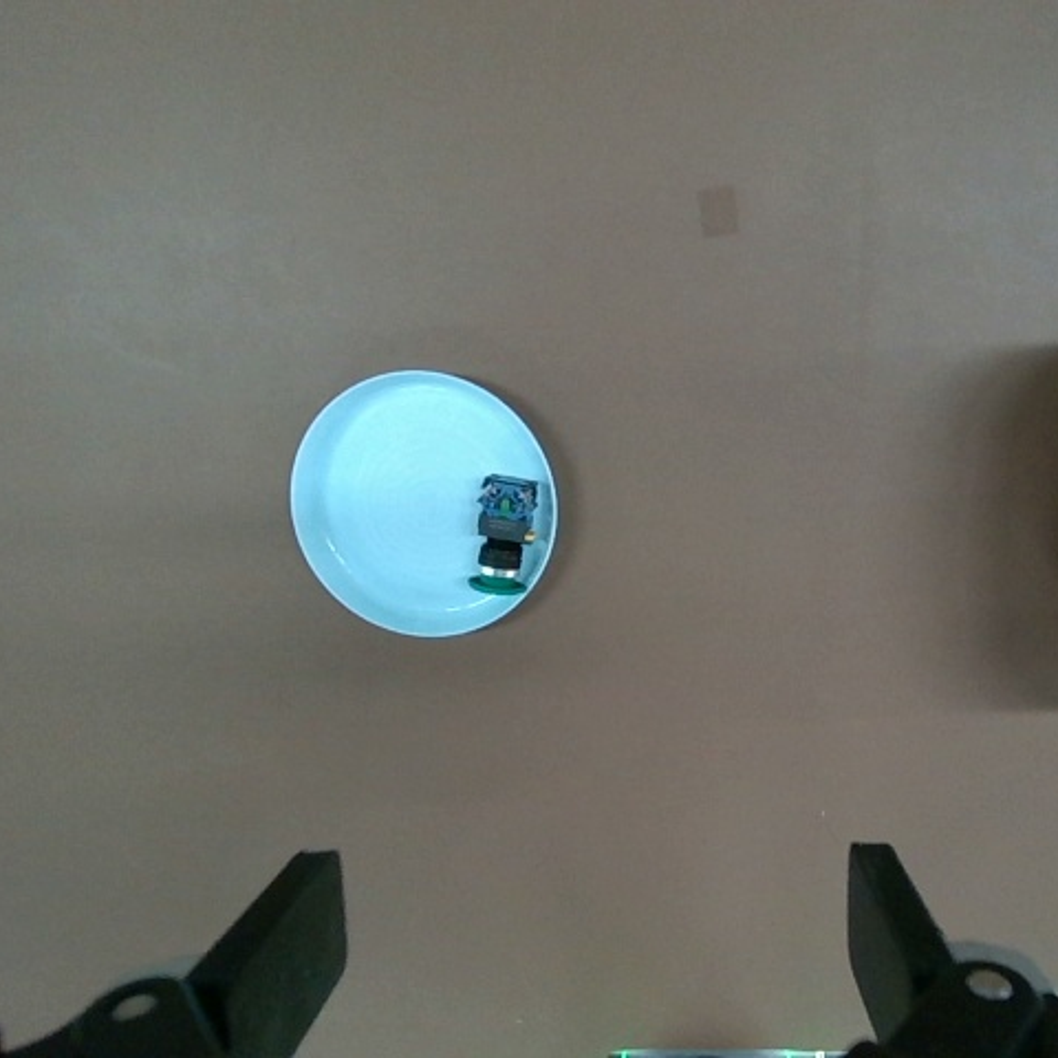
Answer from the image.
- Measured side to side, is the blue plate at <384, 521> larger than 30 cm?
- No.
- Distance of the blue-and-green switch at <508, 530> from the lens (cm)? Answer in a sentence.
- The camera sees the blue-and-green switch at <508, 530> at a depth of 57.2 cm.
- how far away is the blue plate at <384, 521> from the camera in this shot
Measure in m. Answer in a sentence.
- The blue plate at <384, 521> has a depth from the camera of 0.604 m.
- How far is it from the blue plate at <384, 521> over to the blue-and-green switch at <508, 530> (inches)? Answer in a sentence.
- Measured in 3D, the distance from the blue plate at <384, 521> to the blue-and-green switch at <508, 530> is 3.9 in.
